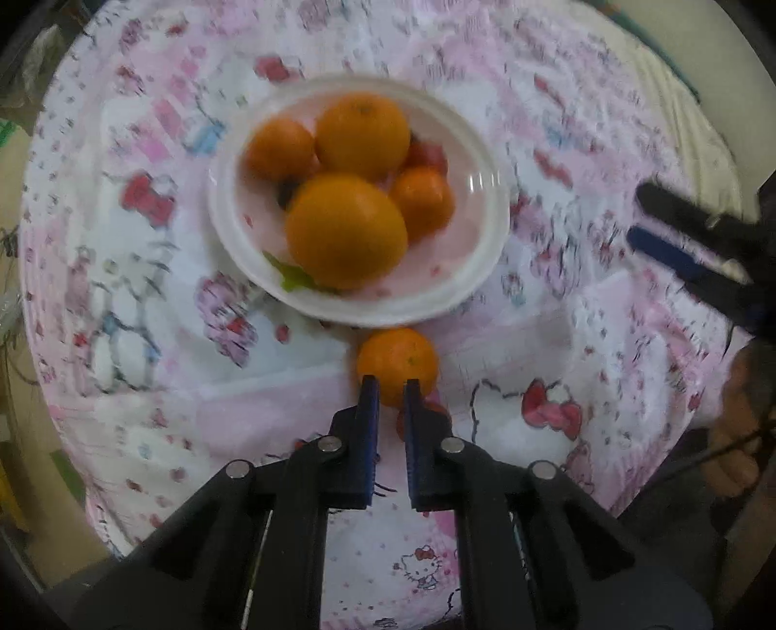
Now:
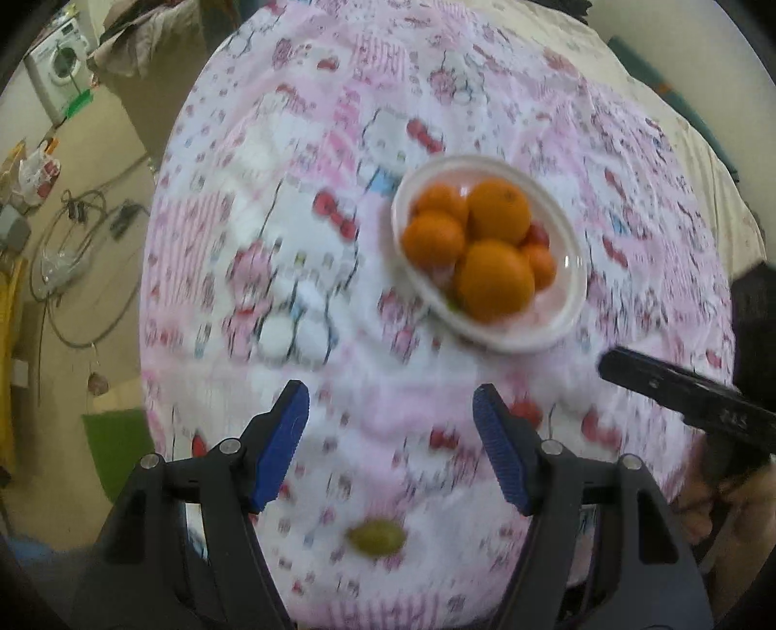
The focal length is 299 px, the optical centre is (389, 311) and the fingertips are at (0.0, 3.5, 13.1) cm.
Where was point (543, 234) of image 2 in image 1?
[437, 154]
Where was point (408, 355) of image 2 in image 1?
[245, 354]
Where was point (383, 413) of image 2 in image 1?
[223, 431]
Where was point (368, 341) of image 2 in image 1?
[193, 346]
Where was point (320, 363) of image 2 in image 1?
[144, 381]
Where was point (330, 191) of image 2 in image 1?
[144, 172]
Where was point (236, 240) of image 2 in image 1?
[67, 259]
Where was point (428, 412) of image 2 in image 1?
[281, 422]
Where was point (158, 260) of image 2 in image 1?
[34, 295]
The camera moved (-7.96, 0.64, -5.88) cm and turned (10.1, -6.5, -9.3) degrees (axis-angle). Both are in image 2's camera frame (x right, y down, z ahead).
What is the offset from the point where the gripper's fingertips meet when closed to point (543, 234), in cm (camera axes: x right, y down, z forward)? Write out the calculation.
In image 1: (437, 154)
Lens distortion: too large to triangulate
Depth ~ 25.2 cm
Right of the camera ~ 14.7 cm
Down from the camera ~ -7.3 cm
Offset = (right, down, depth) - fingertips = (14.7, -7.3, 25.2) - (0.0, 3.5, 13.1) = (14.7, -10.8, 12.1) cm
Between the fingers? no
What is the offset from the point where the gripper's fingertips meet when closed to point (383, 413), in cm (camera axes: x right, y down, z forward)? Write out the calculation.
In image 1: (223, 431)
Lens distortion: too large to triangulate
Depth ~ 19.1 cm
Right of the camera ~ -0.4 cm
Down from the camera ~ 6.8 cm
Offset = (right, down, depth) - fingertips = (-0.4, 6.8, 19.1) - (0.0, 3.5, 13.1) = (-0.4, 3.3, 6.0) cm
Between the fingers? no
